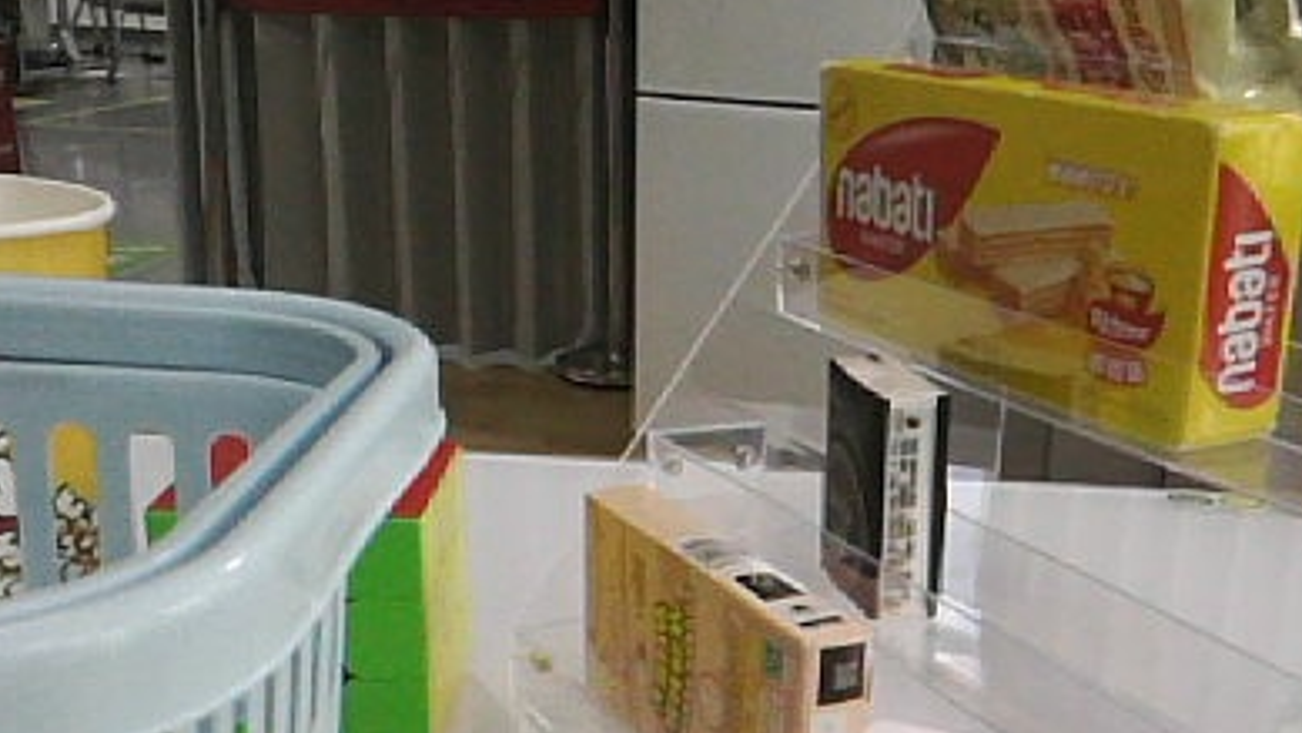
### Planning a pinch grasp: is the yellow carton at (1076,246) narrower than the 50 mm finger gap? Write 1 for yes and 0 for no.
0

### What's the range from the camera to the yellow carton at (1076,246) in millimetres? Leave out the unit.
481

